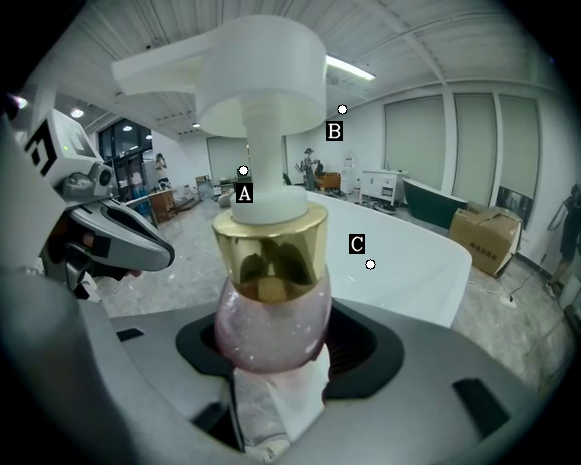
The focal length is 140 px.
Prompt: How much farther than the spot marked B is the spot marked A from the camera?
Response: About 1.85 m.

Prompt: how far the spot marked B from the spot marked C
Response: About 4.93 m.

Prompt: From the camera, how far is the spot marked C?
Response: About 0.72 m.

